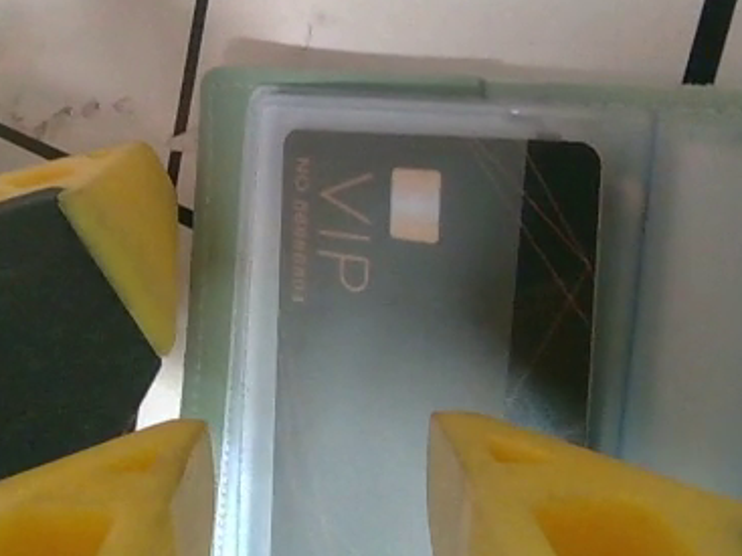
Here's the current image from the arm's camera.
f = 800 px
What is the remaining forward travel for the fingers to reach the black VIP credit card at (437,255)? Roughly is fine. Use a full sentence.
The approach depth from the fingertips to the black VIP credit card at (437,255) is about 4cm.
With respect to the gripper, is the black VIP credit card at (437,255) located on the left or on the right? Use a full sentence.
Aligning the TCP with the black VIP credit card at (437,255) requires a shift to the right.
